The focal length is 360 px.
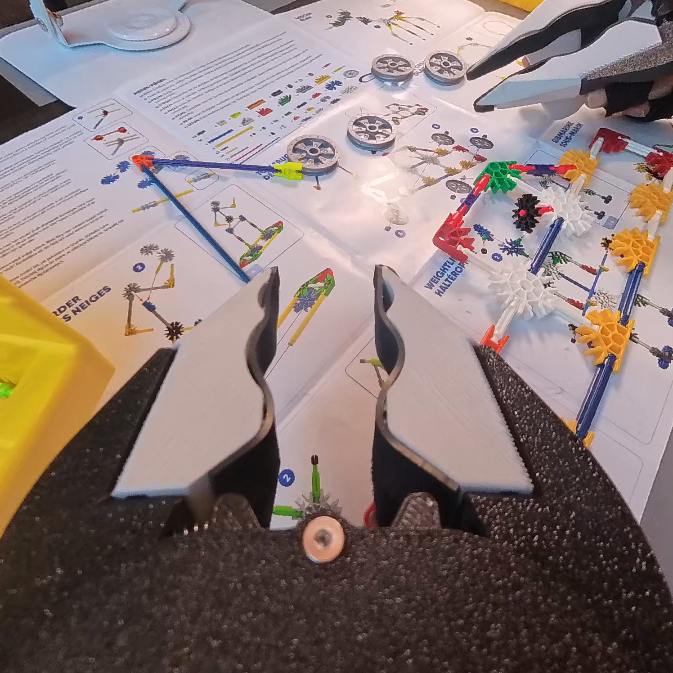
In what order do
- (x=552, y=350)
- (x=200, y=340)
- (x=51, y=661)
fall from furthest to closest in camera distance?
1. (x=552, y=350)
2. (x=200, y=340)
3. (x=51, y=661)

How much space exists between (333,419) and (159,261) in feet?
0.45

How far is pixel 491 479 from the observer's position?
0.219 feet

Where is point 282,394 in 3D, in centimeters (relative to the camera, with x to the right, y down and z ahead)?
(-2.7, 2.7, 18.0)

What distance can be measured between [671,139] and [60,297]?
1.494ft

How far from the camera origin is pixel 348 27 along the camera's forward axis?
0.34 m

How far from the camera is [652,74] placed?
8.11 inches

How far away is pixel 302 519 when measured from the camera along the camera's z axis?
156 mm

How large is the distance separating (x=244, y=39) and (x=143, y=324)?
0.31m

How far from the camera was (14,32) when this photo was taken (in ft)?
1.05

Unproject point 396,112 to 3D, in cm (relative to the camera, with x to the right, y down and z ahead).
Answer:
(4.9, -18.9, 28.9)

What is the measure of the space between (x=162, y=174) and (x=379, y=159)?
0.512 ft

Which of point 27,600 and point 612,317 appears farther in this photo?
point 612,317

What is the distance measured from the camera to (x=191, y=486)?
0.07m

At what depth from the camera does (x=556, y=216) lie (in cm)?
22.6

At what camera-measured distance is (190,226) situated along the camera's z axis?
8.76 inches

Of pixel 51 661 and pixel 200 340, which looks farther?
pixel 200 340

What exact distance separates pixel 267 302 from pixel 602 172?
289 mm

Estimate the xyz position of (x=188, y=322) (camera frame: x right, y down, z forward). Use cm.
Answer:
(-8.0, -0.9, 19.4)

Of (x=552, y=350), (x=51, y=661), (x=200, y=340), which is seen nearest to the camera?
(x=51, y=661)

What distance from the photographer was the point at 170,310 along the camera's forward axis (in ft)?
0.65

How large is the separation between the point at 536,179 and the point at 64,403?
0.31 meters
